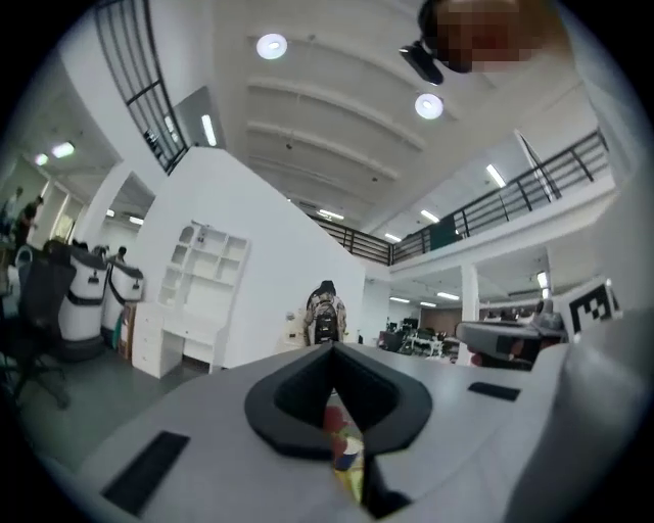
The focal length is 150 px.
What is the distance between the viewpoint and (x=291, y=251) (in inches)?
88.14

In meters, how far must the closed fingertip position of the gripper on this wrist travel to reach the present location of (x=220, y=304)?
2.239

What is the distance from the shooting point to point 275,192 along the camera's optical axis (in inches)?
93.50

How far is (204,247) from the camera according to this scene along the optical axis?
5.732 ft

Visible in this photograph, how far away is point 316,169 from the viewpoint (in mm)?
5129

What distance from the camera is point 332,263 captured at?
95.20 inches

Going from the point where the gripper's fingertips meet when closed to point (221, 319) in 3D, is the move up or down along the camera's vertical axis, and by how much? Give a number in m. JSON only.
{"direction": "down", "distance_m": 0.691}

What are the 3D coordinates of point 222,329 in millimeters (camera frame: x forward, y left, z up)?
(1431, 1179, -746)

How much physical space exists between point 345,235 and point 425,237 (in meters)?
2.169

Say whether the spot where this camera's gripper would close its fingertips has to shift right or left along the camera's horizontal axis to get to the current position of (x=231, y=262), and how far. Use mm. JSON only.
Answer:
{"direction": "left", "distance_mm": 1319}

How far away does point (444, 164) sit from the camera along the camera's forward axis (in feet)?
10.427

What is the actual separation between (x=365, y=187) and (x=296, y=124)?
326.8 centimetres

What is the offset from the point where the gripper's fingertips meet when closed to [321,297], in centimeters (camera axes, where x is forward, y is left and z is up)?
(157.9, 9.0, -34.3)

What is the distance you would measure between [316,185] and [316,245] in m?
4.499

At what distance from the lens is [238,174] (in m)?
2.236

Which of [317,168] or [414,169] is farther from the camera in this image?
[317,168]

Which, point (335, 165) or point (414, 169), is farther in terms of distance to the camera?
point (335, 165)

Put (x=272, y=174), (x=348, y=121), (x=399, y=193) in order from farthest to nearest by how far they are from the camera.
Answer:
(x=272, y=174) → (x=399, y=193) → (x=348, y=121)

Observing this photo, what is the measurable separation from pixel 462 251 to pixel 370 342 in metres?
4.128

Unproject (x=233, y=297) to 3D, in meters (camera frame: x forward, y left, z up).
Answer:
(1.754, 1.210, -0.452)

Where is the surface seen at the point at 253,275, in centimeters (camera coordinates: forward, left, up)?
(198.4, 102.3, -17.9)

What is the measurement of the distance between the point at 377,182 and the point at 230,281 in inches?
219.87

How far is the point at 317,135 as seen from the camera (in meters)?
4.025

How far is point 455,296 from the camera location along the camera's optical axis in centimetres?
441.4

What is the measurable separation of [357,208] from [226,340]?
21.909 ft

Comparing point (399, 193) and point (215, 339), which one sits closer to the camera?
point (215, 339)

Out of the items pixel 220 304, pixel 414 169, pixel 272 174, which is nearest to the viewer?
pixel 220 304
